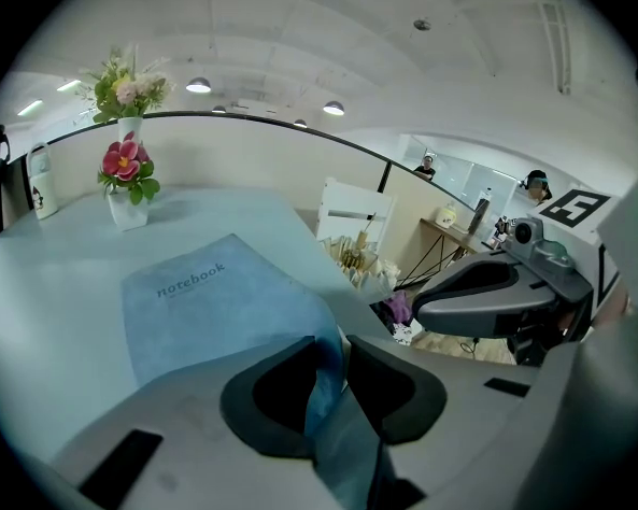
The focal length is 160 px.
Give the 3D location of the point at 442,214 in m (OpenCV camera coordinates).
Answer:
(0.934, -0.312, 1.024)

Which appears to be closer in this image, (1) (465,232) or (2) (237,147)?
(2) (237,147)

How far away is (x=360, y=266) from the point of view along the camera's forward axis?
22.59 inches

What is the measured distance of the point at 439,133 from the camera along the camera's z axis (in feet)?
7.387

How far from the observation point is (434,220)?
1.122 meters

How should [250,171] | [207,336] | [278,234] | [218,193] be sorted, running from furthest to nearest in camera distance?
1. [250,171]
2. [218,193]
3. [278,234]
4. [207,336]

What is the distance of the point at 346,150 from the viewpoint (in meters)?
0.621

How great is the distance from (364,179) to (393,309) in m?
0.604

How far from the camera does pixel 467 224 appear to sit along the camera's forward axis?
4.764 feet

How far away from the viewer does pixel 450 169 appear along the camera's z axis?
3.223 metres

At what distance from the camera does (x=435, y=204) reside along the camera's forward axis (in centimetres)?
104.3

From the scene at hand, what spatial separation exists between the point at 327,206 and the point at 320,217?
5.0 cm

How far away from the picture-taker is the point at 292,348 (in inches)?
3.13

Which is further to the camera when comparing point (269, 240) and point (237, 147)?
point (237, 147)

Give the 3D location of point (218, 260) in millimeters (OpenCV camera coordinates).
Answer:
(-106, 6, 158)

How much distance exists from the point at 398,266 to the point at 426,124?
10.972 feet

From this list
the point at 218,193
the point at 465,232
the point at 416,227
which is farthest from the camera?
the point at 465,232

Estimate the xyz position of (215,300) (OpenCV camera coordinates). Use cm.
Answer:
(-9.2, 4.0, 12.9)

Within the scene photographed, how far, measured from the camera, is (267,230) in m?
0.289

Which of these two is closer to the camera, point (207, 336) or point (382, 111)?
point (207, 336)

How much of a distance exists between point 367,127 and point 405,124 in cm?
103.4

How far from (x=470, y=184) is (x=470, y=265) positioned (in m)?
4.857

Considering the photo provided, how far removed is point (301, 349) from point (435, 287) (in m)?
0.109
